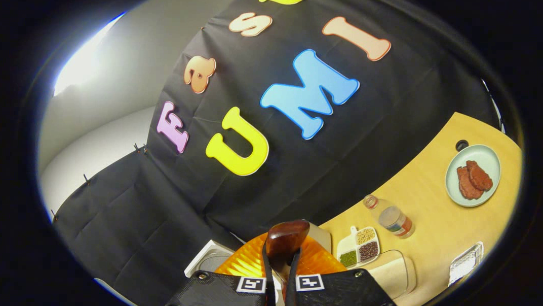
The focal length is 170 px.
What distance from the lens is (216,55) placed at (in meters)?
0.68

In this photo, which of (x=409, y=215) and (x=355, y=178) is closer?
(x=409, y=215)

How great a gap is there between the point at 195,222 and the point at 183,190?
0.753 feet

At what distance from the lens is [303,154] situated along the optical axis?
0.69 meters

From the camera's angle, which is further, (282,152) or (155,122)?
(155,122)

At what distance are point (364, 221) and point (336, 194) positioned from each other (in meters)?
0.23

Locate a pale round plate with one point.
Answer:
(475, 176)

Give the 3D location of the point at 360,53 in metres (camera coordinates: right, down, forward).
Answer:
(0.343, -0.462, 0.463)

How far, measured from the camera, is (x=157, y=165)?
0.87 metres

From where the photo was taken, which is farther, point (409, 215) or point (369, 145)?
point (369, 145)

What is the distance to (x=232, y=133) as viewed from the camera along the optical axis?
77.1 cm

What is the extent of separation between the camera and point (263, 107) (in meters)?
0.69

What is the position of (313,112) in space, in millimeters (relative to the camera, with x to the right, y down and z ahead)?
(166, -187, 629)

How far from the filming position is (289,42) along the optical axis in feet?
1.81

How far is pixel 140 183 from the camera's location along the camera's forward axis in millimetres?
849

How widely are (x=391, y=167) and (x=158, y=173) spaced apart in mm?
1285

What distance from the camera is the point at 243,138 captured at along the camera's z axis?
762mm

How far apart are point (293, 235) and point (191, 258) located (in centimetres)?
115.4
